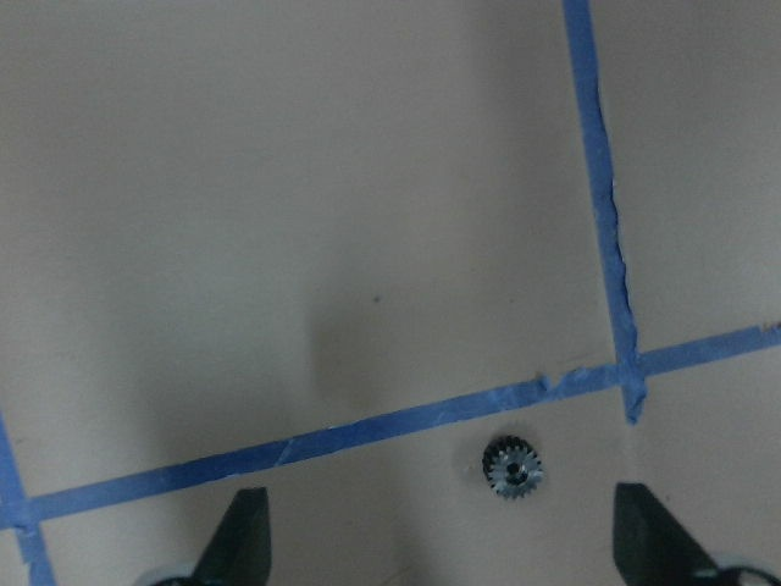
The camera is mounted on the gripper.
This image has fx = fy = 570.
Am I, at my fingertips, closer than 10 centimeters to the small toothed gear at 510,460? yes
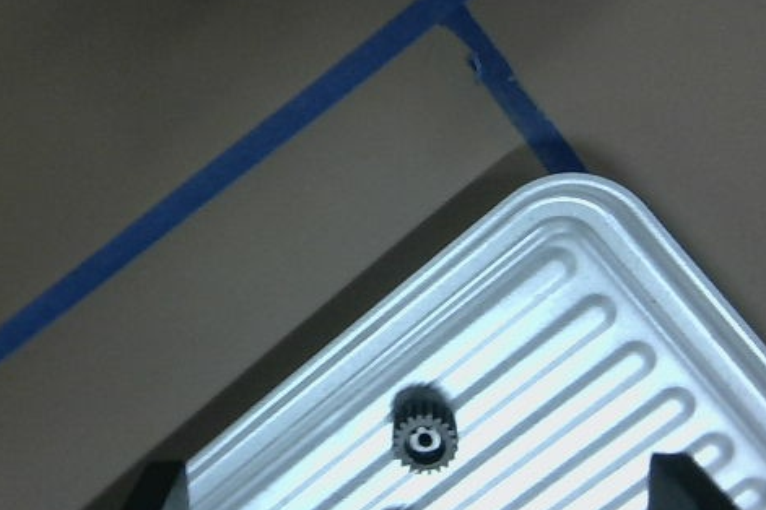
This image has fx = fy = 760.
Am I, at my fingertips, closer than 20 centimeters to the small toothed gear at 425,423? yes
